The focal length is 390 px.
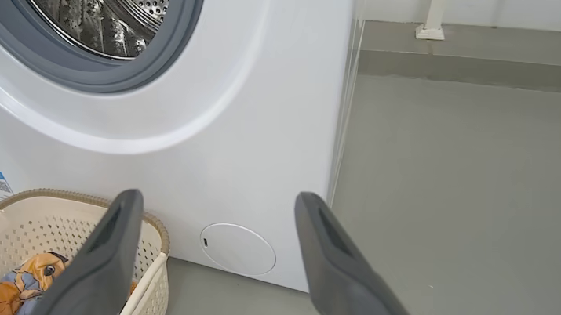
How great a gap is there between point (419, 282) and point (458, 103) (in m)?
0.543

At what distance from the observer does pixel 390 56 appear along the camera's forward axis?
3.501 ft

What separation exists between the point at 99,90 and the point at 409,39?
2.960 ft

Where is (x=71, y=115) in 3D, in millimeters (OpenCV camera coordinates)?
(-268, -53, 461)

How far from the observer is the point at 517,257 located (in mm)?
634

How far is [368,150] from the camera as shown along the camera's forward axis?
0.829 m

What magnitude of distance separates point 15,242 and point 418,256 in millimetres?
591

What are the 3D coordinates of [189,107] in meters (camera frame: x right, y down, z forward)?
(-0.098, -0.054, 0.411)

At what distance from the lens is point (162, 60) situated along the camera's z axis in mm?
380

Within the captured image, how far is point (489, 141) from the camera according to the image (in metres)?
0.868

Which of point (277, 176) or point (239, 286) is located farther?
point (239, 286)

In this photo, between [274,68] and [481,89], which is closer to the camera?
[274,68]

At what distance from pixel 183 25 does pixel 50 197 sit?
34.8cm

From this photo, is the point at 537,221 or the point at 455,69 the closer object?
the point at 537,221

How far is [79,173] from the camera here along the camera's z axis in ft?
1.650

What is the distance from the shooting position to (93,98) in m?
0.438

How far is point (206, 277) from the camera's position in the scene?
574 mm
